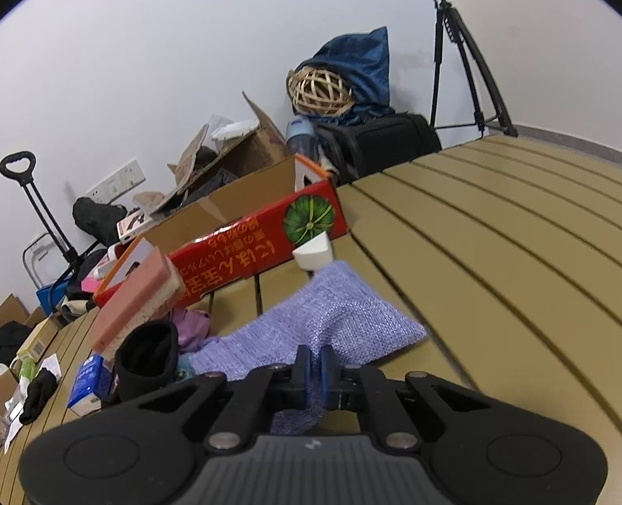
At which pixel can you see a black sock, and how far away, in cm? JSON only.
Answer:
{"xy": [148, 358], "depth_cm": 17.5}

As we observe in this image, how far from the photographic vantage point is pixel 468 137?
106.1cm

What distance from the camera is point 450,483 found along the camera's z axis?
0.120ft

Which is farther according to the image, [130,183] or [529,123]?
[529,123]

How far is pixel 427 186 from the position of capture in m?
0.385

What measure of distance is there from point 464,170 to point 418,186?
0.266ft

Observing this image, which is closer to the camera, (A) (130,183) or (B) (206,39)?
(B) (206,39)

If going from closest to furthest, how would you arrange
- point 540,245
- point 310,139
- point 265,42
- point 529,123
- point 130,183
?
1. point 540,245
2. point 310,139
3. point 265,42
4. point 130,183
5. point 529,123

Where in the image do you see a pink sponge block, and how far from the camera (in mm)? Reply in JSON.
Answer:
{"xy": [136, 293], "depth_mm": 210}

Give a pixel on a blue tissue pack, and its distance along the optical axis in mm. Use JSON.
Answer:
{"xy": [87, 381], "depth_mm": 232}

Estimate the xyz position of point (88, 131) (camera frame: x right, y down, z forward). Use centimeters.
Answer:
(-81.1, -47.0, 81.5)

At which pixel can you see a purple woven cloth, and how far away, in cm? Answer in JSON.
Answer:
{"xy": [334, 313], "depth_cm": 14.9}

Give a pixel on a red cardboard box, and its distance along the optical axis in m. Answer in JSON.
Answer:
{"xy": [249, 253], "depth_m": 0.324}

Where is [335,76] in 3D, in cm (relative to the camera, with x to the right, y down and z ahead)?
(6.9, -52.2, 77.7)

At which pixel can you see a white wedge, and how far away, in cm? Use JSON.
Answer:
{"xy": [314, 253], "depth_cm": 29.3}

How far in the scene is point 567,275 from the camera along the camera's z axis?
0.542ft

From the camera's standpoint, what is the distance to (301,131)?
0.637 meters

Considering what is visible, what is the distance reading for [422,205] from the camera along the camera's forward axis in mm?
338

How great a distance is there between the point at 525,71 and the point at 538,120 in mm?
379

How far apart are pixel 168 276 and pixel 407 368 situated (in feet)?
0.604

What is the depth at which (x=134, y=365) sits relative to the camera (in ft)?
0.534

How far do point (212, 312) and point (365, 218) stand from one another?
0.210 meters

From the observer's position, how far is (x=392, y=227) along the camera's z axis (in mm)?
320
